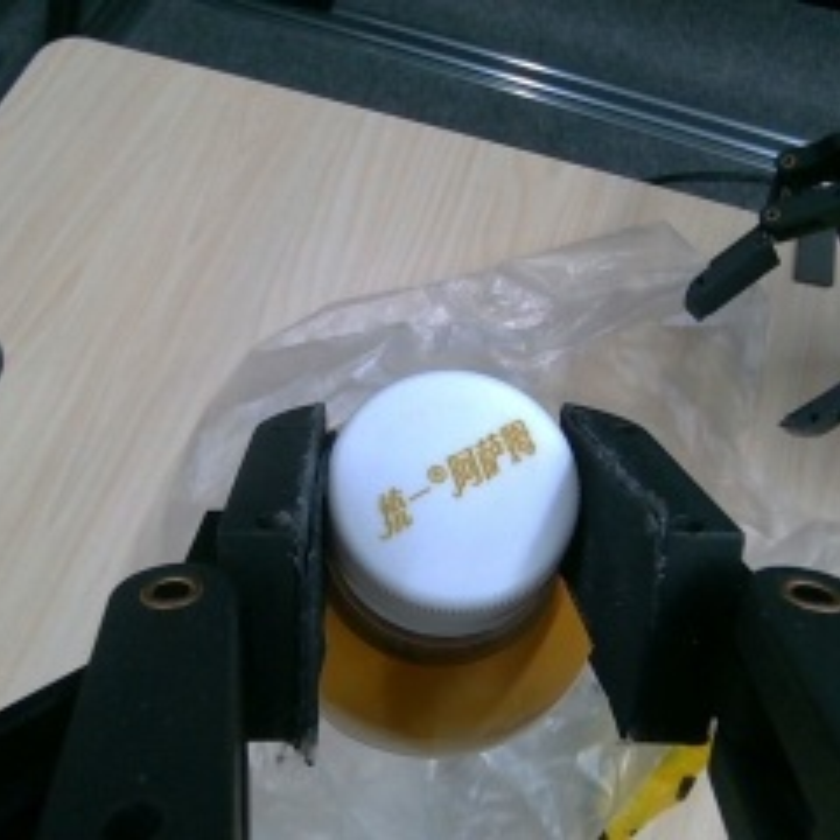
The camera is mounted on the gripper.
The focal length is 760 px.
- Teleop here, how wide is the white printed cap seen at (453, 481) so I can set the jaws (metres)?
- 0.030 m
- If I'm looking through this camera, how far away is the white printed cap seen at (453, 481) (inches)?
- 3.6 in
